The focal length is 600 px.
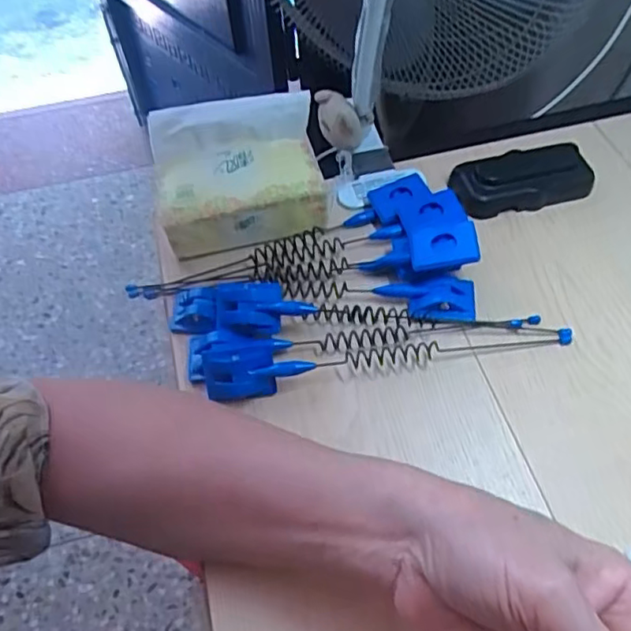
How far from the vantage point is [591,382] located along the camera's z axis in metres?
0.385

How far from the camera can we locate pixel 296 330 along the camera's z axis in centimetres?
41.2

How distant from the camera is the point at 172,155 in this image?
43.0cm

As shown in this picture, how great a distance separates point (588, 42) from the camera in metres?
0.690

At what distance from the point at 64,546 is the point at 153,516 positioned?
2.812 ft

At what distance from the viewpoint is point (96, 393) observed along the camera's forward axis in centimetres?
34.3

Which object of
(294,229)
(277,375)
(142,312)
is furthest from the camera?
(142,312)

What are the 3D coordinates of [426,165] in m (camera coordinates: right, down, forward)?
(0.095, -0.128, 0.511)

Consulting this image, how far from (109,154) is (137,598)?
1086 mm

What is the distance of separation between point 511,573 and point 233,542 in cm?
14.0

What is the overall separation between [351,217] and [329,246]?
0.124 feet

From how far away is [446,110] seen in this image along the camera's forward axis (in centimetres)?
77.4

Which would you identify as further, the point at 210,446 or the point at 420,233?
the point at 420,233

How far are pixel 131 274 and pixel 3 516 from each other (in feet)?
3.681

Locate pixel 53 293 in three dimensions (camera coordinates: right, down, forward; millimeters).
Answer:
(-585, -50, 1335)

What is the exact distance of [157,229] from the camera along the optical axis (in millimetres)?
433

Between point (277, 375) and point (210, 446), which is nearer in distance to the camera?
point (210, 446)

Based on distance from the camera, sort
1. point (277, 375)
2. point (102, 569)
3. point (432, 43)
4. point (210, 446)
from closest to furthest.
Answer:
1. point (210, 446)
2. point (277, 375)
3. point (432, 43)
4. point (102, 569)

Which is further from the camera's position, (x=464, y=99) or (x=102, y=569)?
(x=102, y=569)

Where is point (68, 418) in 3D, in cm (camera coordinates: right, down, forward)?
(-13.7, 5.7, 33.2)

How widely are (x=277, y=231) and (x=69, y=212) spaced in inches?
46.28

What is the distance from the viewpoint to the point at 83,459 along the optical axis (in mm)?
323

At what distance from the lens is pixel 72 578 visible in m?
1.009
